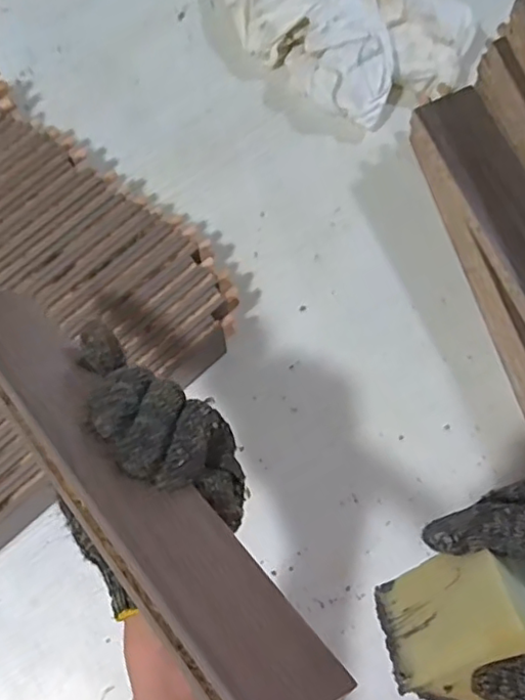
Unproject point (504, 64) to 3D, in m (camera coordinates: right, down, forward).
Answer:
(0.188, -0.213, 0.521)

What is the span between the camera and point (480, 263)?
20.56 inches

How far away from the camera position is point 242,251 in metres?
0.573

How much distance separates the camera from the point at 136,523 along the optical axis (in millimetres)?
256

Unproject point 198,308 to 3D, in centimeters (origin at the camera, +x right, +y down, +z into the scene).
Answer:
(-4.9, -2.6, 49.6)

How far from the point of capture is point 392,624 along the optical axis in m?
0.260

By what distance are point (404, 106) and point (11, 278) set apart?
383 millimetres

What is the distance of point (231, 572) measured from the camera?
0.253 m

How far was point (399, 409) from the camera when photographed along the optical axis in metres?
0.519

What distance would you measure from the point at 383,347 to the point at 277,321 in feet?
0.305

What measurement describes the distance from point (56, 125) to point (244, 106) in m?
0.172

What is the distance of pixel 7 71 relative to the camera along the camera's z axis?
25.03 inches

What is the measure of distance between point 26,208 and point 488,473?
430 millimetres

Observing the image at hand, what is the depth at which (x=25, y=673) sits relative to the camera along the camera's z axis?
45.3 centimetres

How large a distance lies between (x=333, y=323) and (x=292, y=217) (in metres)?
0.107

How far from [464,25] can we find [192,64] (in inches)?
9.88

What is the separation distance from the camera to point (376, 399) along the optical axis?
523 millimetres

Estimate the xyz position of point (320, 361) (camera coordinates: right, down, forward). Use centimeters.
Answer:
(5.1, 1.5, 53.5)
